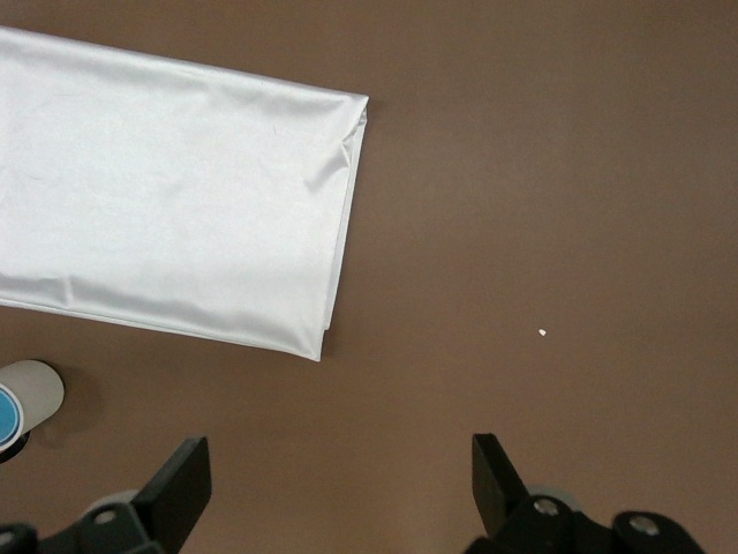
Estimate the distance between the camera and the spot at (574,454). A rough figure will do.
636 mm.
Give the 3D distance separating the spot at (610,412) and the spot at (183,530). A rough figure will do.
647 mm.
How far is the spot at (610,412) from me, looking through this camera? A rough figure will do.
628 mm.
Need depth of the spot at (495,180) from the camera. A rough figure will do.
586 mm.
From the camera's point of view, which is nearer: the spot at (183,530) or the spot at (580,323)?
The spot at (183,530).
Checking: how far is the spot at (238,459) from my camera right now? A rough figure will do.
631 mm.
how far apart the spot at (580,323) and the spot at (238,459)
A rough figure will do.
516 mm.
